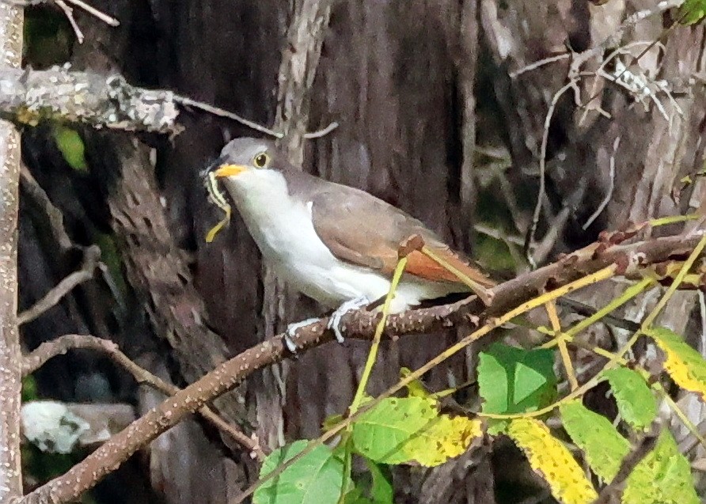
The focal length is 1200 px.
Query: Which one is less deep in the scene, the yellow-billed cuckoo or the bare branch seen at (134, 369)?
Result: The bare branch.
